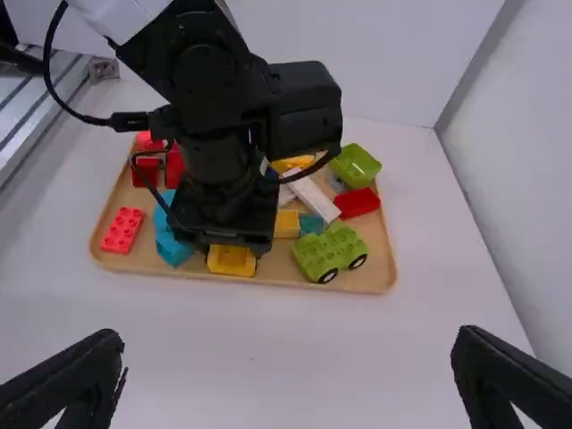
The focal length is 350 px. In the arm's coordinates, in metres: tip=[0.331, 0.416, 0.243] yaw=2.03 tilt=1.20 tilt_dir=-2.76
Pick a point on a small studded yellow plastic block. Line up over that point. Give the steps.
Small studded yellow plastic block: at (225, 259)
Spot straight below the gripper: below the picture
Error right in the picture ≈ -0.028 m
Error up in the picture ≈ 0.203 m
Picture right, in the arm's axes = (cos(yaw), sin(yaw)) = (cos(2.03), sin(2.03)) = (-0.443, 0.896)
Picture up, in the arm's axes = (-sin(yaw), cos(yaw)) = (-0.896, -0.443)
Move = error right · picture right + error up · picture up = -0.028 · (-0.443, 0.896) + 0.203 · (-0.896, -0.443) = (-0.169, -0.115) m
Goal = tip + move = (0.331, 0.416) + (-0.169, -0.115) = (0.162, 0.301) m
Distance to move = √((-0.169)² + (-0.115)²) = 0.204 m
Lined up before the move (within 0.02 m)? 0.204 ≥ 0.02, so no
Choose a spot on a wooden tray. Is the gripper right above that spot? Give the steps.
Wooden tray: at (374, 277)
Spot straight below the gripper: below the picture
Error right in the picture ≈ 0.163 m
Error up in the picture ≈ 0.215 m
Picture right, in the arm's axes = (cos(yaw), sin(yaw)) = (cos(2.03), sin(2.03)) = (-0.443, 0.896)
Picture up, in the arm's axes = (-sin(yaw), cos(yaw)) = (-0.896, -0.443)
Move = error right · picture right + error up · picture up = 0.163 · (-0.443, 0.896) + 0.215 · (-0.896, -0.443) = (-0.265, 0.051) m
Goal = tip + move = (0.331, 0.416) + (-0.265, 0.051) = (0.066, 0.467) m
Distance to move = √((-0.265)² + 0.051²) = 0.270 m
Lined up (within 0.02 m)? 0.270 ≥ 0.02, so no
